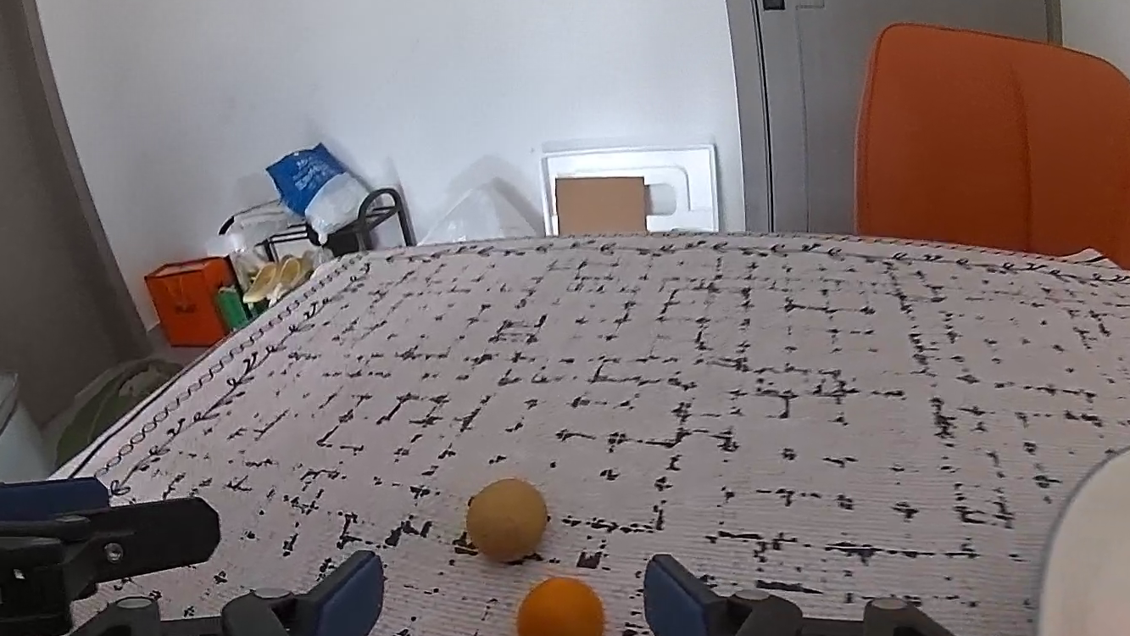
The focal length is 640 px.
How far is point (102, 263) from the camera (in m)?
2.220
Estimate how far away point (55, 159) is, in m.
1.940
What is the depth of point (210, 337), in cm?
226.9
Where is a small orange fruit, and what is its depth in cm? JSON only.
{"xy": [561, 620], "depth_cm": 16.6}
